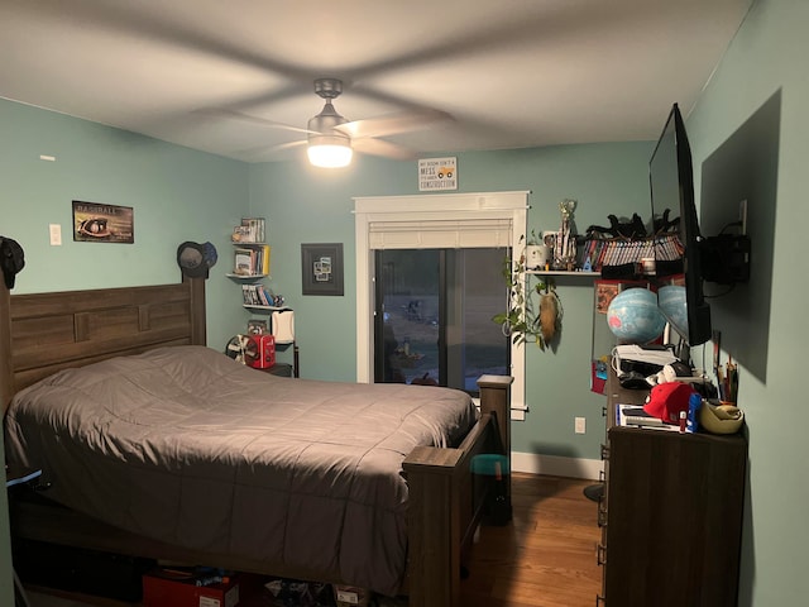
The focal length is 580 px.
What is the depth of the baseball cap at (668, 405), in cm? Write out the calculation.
Endpoints: (682, 382), (664, 422)
True size ≈ 14.8 cm
Apparent size = sqrt((682 - 664)^2 + (422 - 382)^2) = 44 px
Distance = focal length * true size / apparent size = 580 * 14.8 / 44 = 195.1 cm
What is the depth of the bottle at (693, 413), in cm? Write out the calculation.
Endpoints: (695, 392), (692, 433)
True size ≈ 13.0 cm
Apparent size = sqrt((695 - 692)^2 + (433 - 392)^2) = 41 px
Distance = focal length * true size / apparent size = 580 * 13.0 / 41 = 183.9 cm
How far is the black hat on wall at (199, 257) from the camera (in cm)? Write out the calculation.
Endpoints: (176, 259), (217, 259)
True size ≈ 29.8 cm
Apparent size = 217 - 176 = 41 px
Distance = focal length * true size / apparent size = 580 * 29.8 / 41 = 421.6 cm
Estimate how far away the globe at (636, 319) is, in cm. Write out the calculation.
Endpoints: (607, 319), (666, 319)
True size ≈ 31.2 cm
Apparent size = 666 - 607 = 59 px
Distance = focal length * true size / apparent size = 580 * 31.2 / 59 = 306.7 cm
